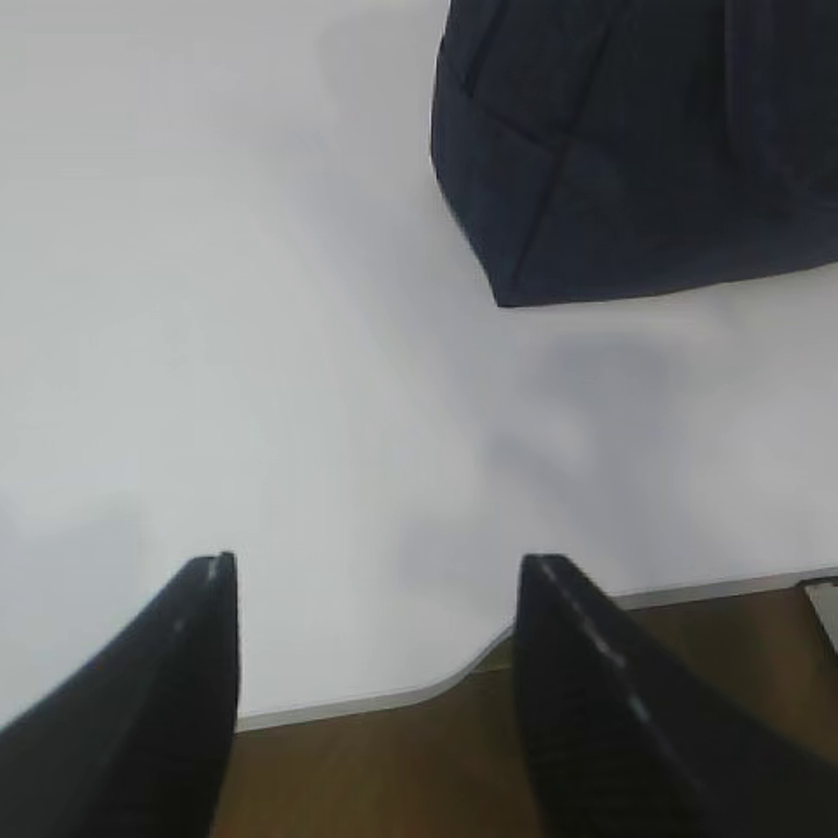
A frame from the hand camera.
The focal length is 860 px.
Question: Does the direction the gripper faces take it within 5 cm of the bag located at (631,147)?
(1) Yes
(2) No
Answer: (2) No

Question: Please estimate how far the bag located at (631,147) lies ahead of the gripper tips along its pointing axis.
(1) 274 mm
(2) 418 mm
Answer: (1) 274 mm

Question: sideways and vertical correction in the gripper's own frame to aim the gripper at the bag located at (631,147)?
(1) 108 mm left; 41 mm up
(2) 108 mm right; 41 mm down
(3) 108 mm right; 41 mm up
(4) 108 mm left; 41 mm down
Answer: (3) 108 mm right; 41 mm up

